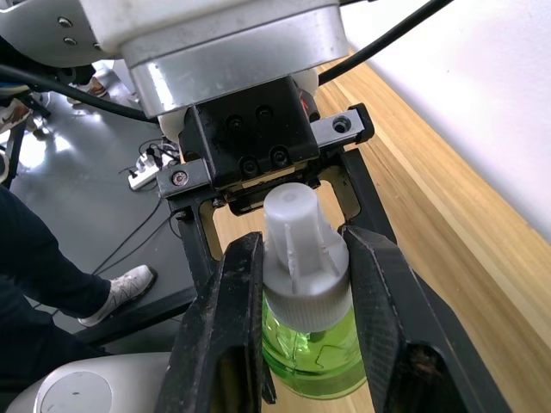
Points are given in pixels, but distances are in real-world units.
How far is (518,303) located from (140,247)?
3.924ft

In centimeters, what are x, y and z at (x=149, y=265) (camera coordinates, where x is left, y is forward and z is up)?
(44.5, 116.6, -19.8)

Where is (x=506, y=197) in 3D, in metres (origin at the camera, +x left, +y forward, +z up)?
(-0.209, 0.301, 0.011)

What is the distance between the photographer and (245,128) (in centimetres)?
10.5

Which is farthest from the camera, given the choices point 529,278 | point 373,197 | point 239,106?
point 529,278

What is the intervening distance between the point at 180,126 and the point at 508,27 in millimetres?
246

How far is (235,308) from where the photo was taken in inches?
2.53

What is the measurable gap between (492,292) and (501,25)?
196 mm

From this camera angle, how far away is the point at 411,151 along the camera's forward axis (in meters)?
0.36

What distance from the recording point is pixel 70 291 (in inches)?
35.88

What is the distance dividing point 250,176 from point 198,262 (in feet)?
0.13

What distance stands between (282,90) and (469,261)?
0.24m

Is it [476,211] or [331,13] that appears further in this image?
[476,211]

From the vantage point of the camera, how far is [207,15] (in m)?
0.07

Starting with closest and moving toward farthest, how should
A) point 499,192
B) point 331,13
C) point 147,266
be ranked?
point 331,13
point 499,192
point 147,266

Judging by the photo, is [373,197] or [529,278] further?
[529,278]

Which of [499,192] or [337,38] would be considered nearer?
[337,38]

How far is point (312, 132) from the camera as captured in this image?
109 mm

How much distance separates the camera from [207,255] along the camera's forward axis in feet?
0.40

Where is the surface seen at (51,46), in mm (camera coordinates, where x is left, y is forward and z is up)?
(111, 161, 80)

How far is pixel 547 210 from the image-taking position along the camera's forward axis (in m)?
0.26

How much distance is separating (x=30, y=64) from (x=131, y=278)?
3.382ft

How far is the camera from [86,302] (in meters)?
0.97
